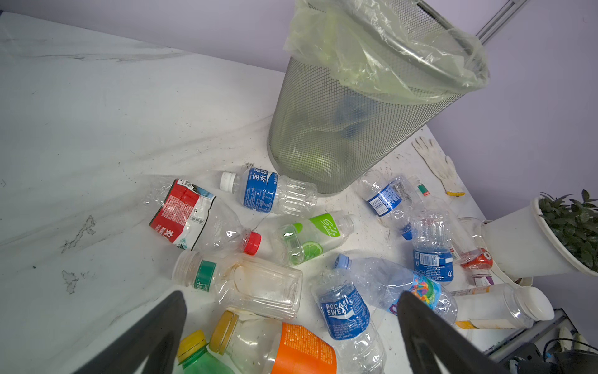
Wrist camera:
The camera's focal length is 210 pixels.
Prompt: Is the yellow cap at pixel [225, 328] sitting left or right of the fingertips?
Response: left

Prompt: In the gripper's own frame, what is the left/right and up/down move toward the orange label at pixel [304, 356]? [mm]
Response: 15 mm to the right, 194 mm down

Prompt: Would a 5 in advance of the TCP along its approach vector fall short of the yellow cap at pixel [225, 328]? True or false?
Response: false

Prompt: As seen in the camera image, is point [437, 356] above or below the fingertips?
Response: below

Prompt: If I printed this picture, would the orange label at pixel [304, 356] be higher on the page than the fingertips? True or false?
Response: false

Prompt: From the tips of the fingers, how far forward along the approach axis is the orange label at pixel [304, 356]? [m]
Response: 0.076 m

